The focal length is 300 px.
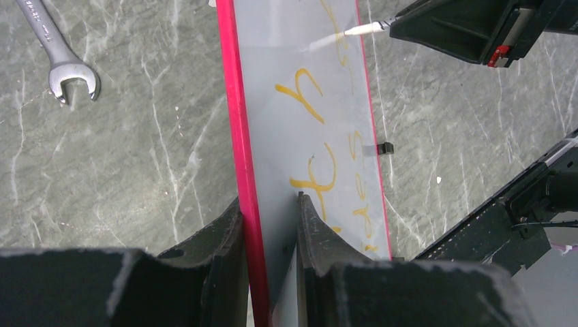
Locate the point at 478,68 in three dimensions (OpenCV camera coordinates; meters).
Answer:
(0.302, -0.153, 0.460)

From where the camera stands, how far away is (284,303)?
0.112 metres

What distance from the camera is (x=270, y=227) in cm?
11.4

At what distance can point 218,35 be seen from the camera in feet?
1.137

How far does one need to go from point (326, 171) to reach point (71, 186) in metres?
0.268

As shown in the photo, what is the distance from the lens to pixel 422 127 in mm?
423

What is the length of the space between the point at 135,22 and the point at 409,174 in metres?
0.390

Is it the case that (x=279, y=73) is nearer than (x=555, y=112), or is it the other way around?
(x=279, y=73)

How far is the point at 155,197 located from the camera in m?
0.318

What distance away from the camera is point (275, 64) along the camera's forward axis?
14.1cm

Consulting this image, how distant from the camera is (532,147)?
1.594 ft

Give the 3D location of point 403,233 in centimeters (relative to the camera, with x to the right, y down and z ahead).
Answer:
(16.0, 9.4, 40.6)

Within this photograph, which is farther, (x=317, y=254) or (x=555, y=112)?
(x=555, y=112)

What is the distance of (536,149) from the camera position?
0.488 metres

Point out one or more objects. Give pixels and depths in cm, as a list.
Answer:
- small black clip (385, 147): 38.8 cm
- silver open-ended wrench (58, 51): 29.5 cm

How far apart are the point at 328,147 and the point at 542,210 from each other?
1.568 feet

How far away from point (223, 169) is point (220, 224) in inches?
9.65

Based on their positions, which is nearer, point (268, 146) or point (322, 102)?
point (268, 146)
